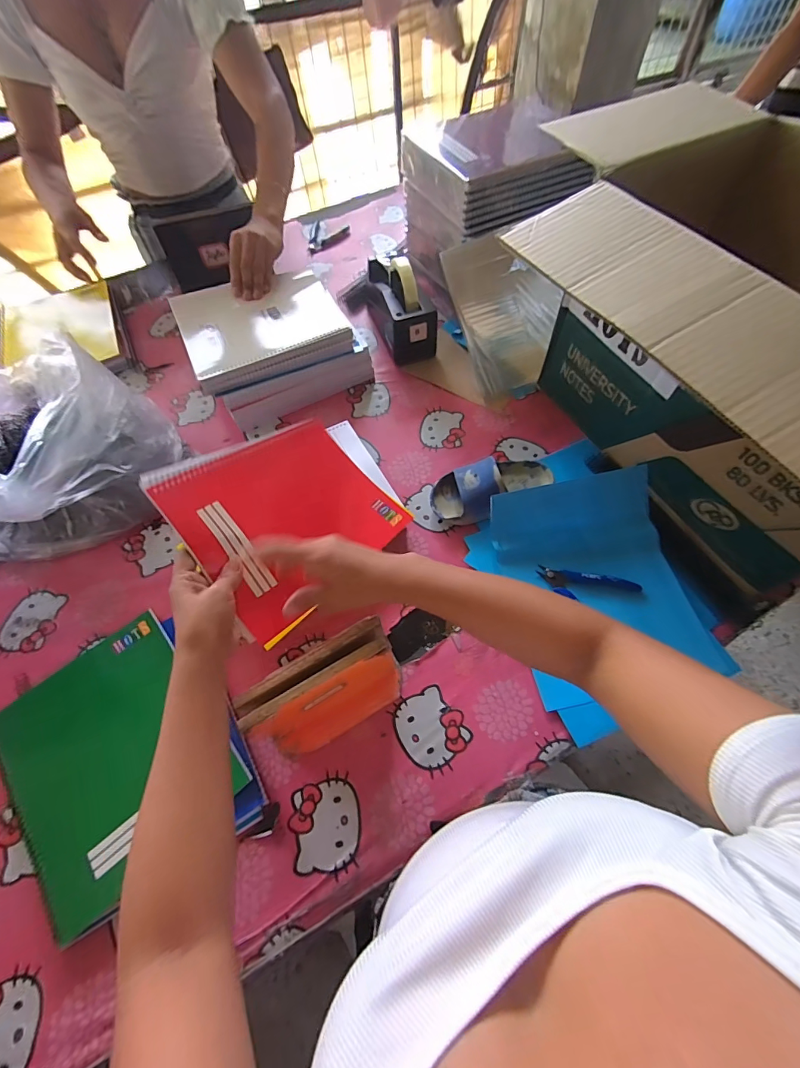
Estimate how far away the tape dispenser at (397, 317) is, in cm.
74.7
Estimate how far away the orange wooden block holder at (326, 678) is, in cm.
44.0
